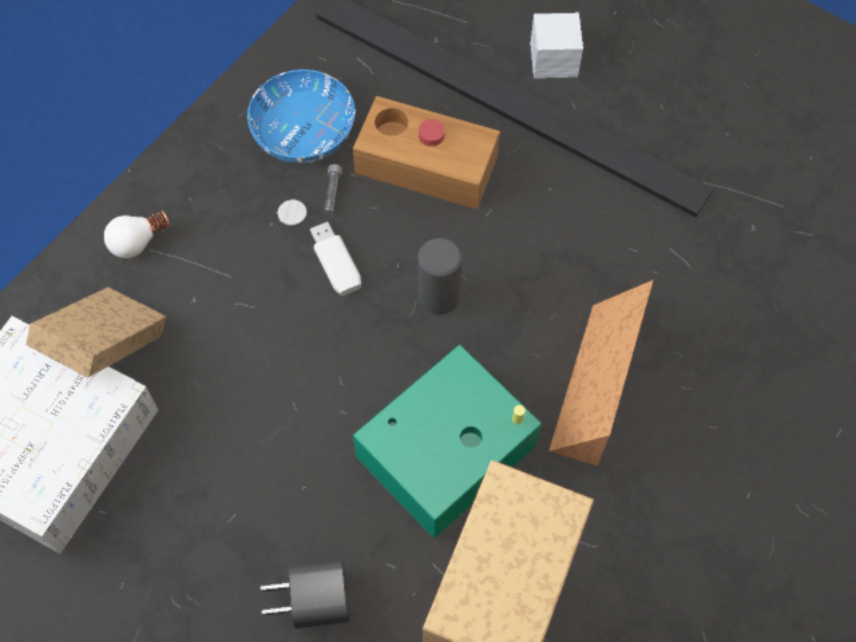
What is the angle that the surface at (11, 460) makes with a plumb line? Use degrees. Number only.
90
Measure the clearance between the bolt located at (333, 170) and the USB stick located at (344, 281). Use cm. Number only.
0.8
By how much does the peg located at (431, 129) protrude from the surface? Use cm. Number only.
0.6
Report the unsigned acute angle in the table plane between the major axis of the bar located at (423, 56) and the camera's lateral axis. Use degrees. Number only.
33
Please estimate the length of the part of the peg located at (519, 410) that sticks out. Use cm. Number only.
1.4
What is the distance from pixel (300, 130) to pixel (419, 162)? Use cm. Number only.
9.1
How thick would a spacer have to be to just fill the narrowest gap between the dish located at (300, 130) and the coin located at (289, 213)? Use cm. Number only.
2.4
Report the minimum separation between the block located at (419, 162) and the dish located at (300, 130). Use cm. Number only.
0.9
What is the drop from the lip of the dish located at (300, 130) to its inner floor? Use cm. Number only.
1.4
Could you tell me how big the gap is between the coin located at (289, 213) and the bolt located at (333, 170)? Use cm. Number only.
1.2
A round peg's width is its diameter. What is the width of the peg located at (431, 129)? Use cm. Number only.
1.6
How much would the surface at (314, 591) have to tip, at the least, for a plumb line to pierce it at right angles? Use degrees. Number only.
0
